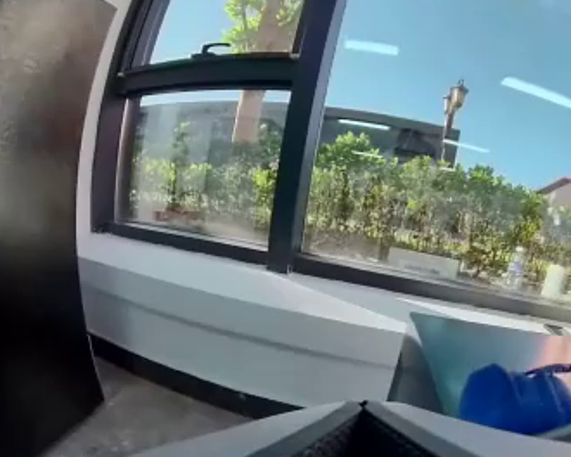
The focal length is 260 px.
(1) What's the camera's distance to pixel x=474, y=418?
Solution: The camera is 10.1 centimetres from pixel x=474, y=418.
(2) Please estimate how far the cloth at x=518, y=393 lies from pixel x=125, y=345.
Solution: 103.3 centimetres
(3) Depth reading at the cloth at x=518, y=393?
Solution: About 8.8 centimetres.
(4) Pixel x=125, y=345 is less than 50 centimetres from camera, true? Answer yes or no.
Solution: No
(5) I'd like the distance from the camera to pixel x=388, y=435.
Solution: Estimated at 7.0 centimetres.
